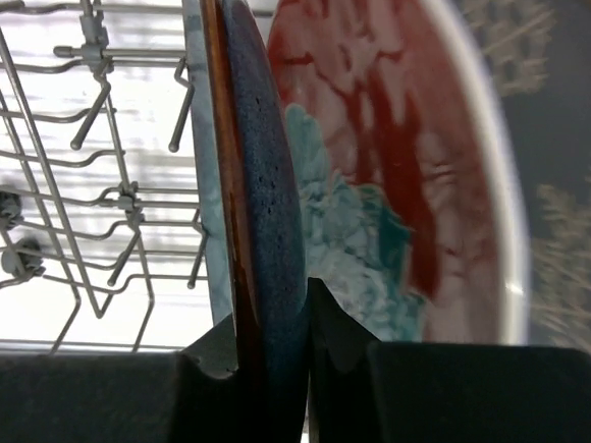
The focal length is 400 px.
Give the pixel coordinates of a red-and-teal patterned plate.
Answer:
(387,172)

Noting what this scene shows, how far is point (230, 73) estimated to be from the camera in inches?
3.21

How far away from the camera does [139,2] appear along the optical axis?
23.4 centimetres

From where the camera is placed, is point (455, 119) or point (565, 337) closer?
point (455, 119)

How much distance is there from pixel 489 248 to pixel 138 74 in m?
0.25

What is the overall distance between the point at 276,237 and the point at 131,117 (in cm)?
22.7

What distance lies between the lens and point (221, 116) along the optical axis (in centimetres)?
8.0

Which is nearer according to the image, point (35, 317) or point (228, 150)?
point (228, 150)

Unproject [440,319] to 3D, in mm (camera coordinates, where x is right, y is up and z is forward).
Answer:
(43, -29, 119)

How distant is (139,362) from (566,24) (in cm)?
13.1

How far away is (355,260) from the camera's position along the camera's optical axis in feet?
0.58

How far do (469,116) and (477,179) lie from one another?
0.042ft

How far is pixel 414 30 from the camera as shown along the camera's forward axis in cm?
9.6

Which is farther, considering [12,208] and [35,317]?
[35,317]

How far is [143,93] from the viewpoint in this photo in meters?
0.27

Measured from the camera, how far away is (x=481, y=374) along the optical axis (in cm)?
3.3

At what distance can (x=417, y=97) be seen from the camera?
0.10 metres

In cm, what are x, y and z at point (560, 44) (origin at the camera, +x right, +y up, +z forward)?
(7.4, 4.9, 11.2)
